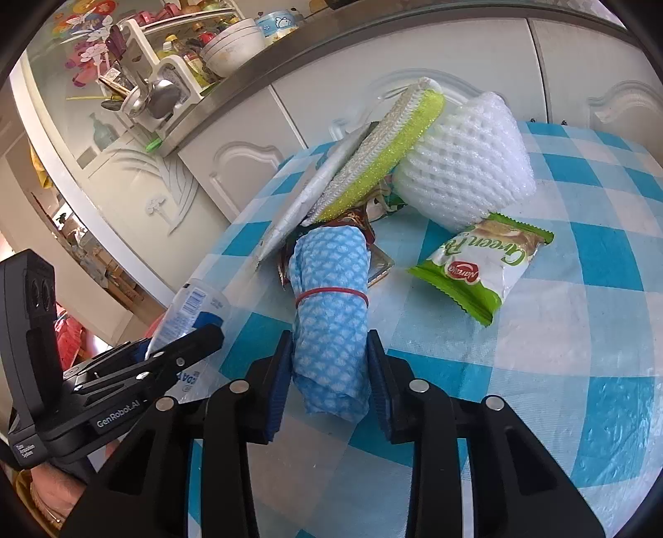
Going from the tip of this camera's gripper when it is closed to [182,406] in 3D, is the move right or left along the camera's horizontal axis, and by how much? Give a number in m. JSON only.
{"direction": "left", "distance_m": 0.053}

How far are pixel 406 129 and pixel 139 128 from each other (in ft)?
2.664

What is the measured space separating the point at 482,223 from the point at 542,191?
92mm

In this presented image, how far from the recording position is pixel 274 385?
82 millimetres

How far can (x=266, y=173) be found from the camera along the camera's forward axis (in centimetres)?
52.1

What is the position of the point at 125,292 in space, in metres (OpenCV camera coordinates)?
(-2.150, 0.194, 1.991)

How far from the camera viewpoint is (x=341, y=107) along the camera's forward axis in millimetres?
342

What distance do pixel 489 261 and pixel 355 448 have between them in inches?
4.46

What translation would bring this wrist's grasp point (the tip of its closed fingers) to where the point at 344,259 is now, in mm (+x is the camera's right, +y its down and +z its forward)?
(4, -44, 1)

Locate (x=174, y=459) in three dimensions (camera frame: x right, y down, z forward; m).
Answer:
(-0.044, 0.052, 0.047)

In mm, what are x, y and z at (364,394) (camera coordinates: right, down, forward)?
(14, 53, 104)

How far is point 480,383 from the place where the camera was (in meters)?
0.098

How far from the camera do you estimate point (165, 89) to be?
14.28 inches

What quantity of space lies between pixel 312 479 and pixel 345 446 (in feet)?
0.085

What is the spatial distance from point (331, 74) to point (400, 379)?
1.312ft

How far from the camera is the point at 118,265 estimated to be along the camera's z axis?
509 millimetres

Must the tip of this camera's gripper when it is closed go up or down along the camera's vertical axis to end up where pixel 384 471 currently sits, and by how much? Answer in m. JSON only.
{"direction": "down", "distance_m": 0.054}

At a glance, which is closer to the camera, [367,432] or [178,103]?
[367,432]

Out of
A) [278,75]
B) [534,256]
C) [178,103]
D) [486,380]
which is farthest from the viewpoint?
[178,103]

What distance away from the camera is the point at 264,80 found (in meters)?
0.326

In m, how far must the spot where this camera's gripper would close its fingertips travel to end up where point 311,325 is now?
0.024

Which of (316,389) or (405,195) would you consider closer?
(316,389)

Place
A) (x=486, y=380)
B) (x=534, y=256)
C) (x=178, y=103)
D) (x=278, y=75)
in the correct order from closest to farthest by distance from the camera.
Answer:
(x=486, y=380) < (x=534, y=256) < (x=278, y=75) < (x=178, y=103)

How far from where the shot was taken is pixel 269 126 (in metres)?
0.415

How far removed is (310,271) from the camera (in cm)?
12.8
